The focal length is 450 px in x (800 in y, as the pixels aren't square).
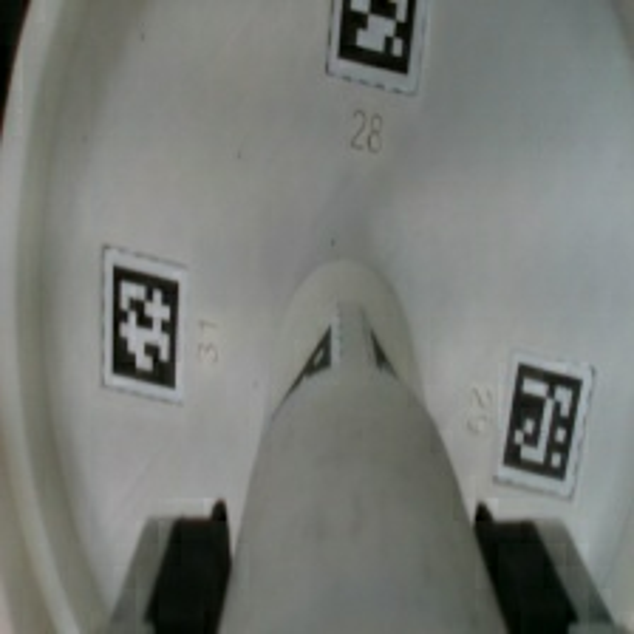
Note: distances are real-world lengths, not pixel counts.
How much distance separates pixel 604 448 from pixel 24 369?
180 mm

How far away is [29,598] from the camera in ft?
0.470

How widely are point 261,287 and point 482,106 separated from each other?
7.1 centimetres

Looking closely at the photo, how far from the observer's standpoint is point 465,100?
0.127 metres

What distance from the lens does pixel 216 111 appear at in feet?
0.428

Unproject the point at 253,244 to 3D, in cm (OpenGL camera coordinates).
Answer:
(-2.1, 1.2, -13.7)

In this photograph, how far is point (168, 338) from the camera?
0.143 meters

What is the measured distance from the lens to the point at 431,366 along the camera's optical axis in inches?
5.47

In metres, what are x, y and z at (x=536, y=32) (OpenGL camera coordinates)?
(0.059, 0.043, -0.123)

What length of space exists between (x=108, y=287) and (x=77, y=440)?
3.3 cm

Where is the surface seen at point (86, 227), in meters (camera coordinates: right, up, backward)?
(-0.072, 0.015, -0.138)

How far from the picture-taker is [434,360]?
0.139 metres

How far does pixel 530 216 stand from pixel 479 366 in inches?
1.14

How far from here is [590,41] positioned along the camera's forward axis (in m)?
0.123

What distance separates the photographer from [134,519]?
0.153 meters

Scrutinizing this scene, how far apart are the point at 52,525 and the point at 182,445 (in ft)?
0.142

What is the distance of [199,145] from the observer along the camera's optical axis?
132mm

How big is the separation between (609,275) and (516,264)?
2.7cm
